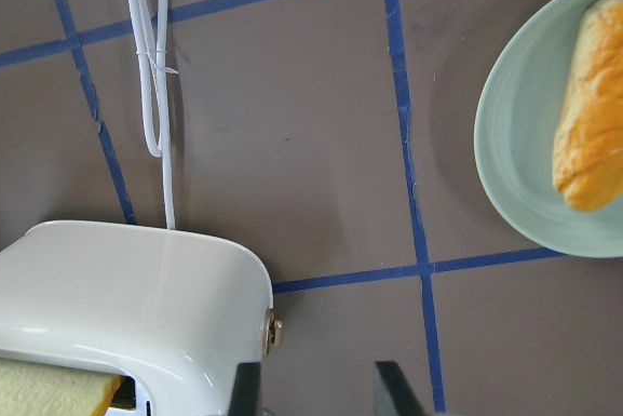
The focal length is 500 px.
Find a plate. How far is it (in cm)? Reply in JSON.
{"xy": [520, 99], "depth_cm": 35.7}
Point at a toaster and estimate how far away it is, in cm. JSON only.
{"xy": [163, 308], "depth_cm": 32.5}
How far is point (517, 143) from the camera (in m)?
0.368
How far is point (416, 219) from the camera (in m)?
0.407
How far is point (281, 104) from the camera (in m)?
0.389
